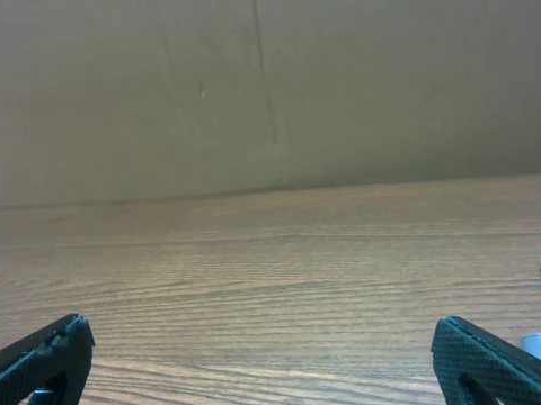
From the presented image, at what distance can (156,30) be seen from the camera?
0.51 m

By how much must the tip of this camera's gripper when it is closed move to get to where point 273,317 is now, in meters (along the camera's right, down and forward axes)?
(0.005, 0.081, 0.271)

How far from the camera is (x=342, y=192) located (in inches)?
23.70

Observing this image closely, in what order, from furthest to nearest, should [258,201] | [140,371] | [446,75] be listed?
[258,201], [446,75], [140,371]

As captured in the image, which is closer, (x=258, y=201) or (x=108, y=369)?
(x=108, y=369)

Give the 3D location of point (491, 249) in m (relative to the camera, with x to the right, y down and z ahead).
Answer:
(0.245, 0.052, 0.409)

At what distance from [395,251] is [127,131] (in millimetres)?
470

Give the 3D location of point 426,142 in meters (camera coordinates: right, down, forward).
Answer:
(0.244, -0.095, 0.577)

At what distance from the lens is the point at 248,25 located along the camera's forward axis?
19.50 inches

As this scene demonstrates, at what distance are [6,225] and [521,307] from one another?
2.748ft

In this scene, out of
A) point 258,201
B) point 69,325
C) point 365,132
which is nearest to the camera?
point 69,325

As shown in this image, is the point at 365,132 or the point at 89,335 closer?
the point at 89,335

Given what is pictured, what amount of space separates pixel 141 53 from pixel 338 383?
0.50 meters

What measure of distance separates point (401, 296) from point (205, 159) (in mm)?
400

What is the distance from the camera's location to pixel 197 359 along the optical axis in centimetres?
33.2

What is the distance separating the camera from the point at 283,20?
19.27 inches

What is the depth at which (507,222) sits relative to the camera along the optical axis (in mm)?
452

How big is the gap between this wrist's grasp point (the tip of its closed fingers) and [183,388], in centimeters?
25.4

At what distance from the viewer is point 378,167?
608 millimetres

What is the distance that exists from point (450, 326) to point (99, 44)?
0.60 meters

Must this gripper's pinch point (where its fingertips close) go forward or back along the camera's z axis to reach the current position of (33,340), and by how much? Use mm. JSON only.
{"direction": "back", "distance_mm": 21}

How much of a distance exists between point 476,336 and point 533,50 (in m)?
0.57

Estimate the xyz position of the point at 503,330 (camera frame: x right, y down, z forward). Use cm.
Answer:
(19.6, 10.8, 31.1)

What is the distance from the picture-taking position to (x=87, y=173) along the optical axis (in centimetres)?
69.2

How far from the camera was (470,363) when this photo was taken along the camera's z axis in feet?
0.26

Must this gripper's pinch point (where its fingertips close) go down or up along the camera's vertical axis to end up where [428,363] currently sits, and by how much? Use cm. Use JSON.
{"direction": "down", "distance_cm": 9.4}

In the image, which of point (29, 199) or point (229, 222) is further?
point (29, 199)
